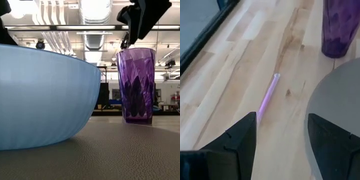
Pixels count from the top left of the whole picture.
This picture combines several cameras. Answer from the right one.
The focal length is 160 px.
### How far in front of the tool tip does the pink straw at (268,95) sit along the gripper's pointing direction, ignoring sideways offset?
22.2 cm along the approach axis.

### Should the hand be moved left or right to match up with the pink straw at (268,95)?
It's left for the pink straw at (268,95).

